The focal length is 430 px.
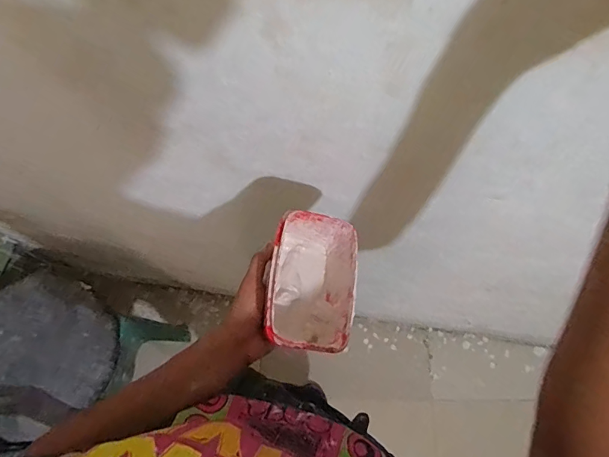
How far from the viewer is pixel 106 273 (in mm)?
1474

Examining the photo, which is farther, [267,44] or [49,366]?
[49,366]

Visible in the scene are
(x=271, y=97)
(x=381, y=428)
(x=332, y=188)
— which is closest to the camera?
(x=271, y=97)

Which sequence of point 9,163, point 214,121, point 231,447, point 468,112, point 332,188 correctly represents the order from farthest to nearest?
point 9,163
point 332,188
point 214,121
point 468,112
point 231,447

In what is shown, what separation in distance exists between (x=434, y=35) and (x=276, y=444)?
393 millimetres

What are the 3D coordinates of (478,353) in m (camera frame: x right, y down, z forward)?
(0.607, 0.435, 1.493)

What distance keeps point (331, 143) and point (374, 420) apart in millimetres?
1254

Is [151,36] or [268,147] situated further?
[268,147]

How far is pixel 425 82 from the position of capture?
0.40m

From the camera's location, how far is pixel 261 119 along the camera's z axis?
1.681 ft

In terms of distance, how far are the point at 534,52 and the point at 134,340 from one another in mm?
1135

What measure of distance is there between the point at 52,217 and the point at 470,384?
1425mm

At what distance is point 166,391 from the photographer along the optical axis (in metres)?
0.47

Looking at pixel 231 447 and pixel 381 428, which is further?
pixel 381 428

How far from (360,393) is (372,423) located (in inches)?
4.29

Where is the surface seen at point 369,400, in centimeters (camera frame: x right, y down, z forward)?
(22.9, 60.5, 150.7)

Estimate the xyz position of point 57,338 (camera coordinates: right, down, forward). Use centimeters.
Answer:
(-56.6, 25.2, 100.2)

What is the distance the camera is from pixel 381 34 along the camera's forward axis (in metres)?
0.36

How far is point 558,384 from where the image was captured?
0.30 meters

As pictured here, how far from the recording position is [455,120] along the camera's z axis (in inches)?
16.73

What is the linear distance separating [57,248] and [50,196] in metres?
0.19

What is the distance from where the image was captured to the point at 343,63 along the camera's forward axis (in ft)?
1.32

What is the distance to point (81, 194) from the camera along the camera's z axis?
1293 mm
